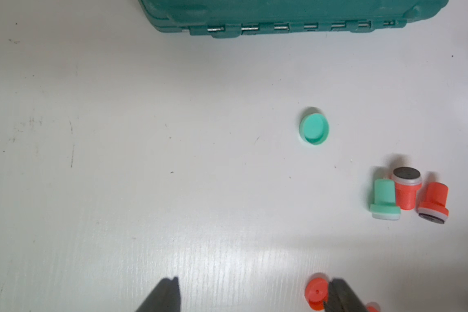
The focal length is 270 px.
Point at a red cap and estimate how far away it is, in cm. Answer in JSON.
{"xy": [316, 293], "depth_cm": 26.1}
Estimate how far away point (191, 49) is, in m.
0.215
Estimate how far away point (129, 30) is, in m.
0.202
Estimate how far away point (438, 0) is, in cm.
21.4
